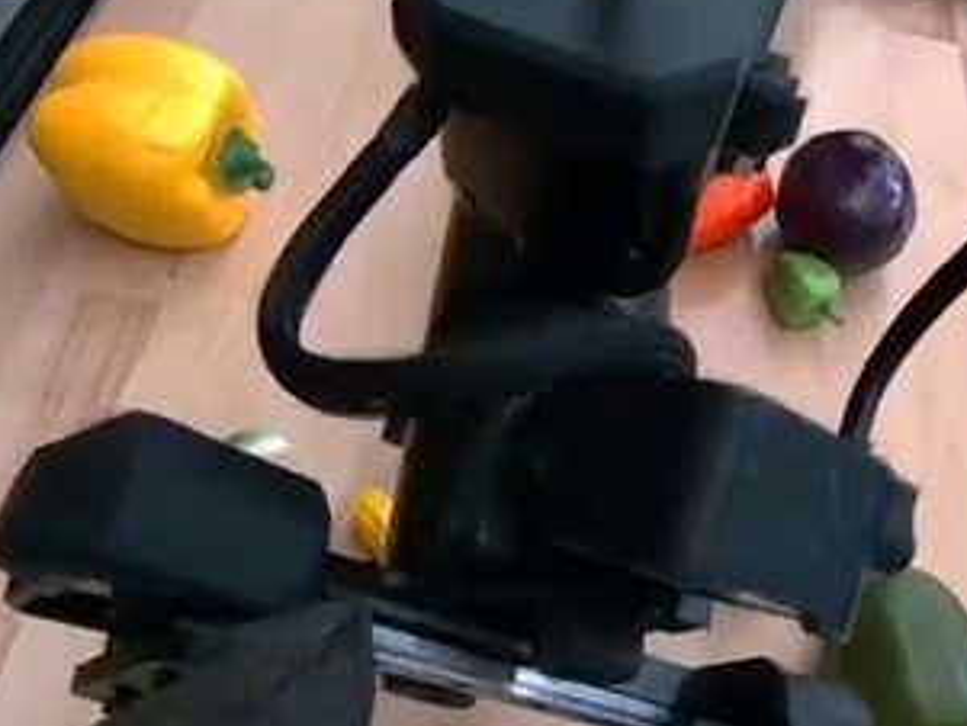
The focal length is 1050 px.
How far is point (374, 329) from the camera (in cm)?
44.4
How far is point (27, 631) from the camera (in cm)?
35.0
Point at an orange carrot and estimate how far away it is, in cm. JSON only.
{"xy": [737, 203], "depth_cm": 48.5}
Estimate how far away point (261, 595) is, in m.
0.165
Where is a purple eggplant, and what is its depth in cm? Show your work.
Pixel: (849, 191)
Endpoints: (786, 169), (911, 228)
Span in the image = √((911 − 786)² + (228 − 169)²) = 138 px
Physical span ≈ 6.5 cm
Distance from the camera = focal length × physical span ÷ span in the image = 1050 × 6.5 ÷ 138 = 49.5 cm
